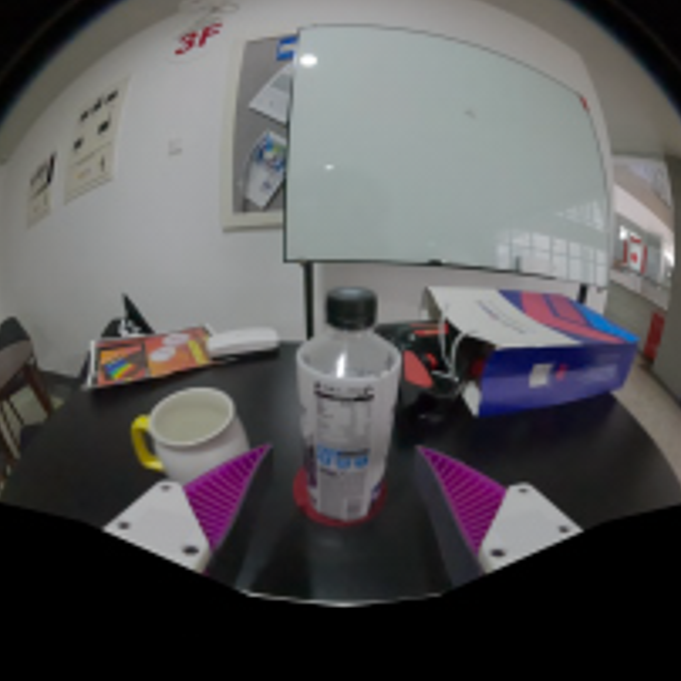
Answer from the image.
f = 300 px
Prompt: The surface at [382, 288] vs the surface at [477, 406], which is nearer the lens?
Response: The surface at [382, 288] and the surface at [477, 406] differ in depth, and the closer of them is the surface at [477, 406].

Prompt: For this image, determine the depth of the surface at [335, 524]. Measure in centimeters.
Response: The depth at the surface at [335, 524] is 21.8 cm.

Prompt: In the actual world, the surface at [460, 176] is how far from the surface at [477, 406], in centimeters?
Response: The real-world distance between the surface at [460, 176] and the surface at [477, 406] is approximately 65.6 cm.

